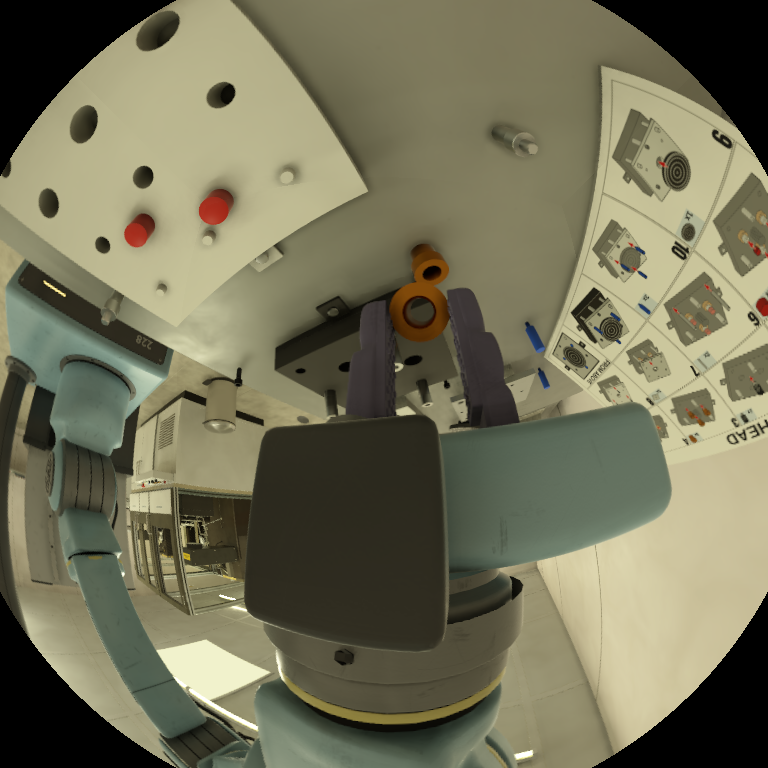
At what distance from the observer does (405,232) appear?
167 millimetres

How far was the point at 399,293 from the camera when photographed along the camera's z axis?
0.354 ft

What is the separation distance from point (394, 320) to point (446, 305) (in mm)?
23

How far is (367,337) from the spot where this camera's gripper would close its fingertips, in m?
0.023

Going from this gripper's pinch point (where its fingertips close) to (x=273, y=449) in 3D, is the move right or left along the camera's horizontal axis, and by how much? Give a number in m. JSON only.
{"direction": "left", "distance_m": 0.022}

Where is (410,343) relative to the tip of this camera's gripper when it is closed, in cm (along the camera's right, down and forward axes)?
(2.2, -0.7, 13.4)

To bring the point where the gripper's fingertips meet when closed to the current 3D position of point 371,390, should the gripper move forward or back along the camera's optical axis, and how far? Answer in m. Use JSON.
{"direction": "back", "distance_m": 0.030}

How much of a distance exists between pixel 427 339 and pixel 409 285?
0.97 inches

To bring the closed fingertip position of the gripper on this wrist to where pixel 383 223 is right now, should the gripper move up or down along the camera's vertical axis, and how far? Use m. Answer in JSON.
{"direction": "up", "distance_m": 0.078}

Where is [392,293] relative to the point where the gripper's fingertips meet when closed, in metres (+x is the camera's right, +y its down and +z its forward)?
(0.004, -0.046, 0.103)

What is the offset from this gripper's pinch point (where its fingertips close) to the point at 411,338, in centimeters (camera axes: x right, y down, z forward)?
(0.8, 1.2, -0.1)

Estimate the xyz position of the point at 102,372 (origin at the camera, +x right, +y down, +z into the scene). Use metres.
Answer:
(-0.419, -0.017, 0.229)

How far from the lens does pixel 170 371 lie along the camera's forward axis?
1.488 m

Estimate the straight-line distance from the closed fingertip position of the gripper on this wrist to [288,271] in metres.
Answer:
0.112

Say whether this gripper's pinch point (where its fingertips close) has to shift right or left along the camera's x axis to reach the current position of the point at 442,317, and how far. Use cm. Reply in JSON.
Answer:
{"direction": "right", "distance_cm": 2.1}

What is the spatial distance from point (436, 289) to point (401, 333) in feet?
0.080

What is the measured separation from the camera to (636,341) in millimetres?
192

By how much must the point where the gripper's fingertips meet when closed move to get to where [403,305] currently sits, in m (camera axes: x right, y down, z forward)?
(0.005, -0.002, -0.005)

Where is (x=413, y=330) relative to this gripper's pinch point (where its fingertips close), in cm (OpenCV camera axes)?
(0.9, 0.9, -0.3)

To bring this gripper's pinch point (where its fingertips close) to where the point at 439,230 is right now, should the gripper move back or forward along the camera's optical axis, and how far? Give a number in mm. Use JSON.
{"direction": "forward", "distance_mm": 54}
